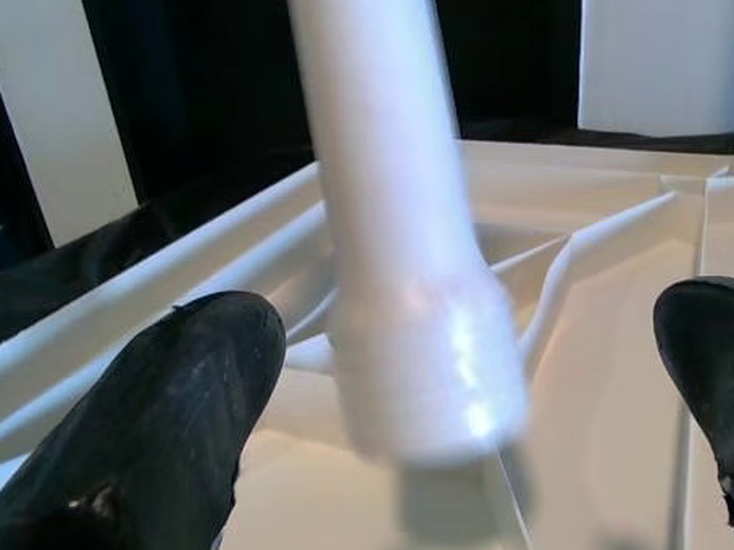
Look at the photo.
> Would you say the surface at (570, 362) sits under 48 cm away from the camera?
Yes
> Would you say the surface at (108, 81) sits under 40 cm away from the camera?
No
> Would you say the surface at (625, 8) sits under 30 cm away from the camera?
No
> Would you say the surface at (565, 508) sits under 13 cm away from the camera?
No
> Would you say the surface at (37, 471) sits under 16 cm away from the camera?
Yes
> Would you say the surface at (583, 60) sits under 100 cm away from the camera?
Yes
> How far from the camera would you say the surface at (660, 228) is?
39.7 cm
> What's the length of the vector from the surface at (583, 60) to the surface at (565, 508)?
59.7 cm
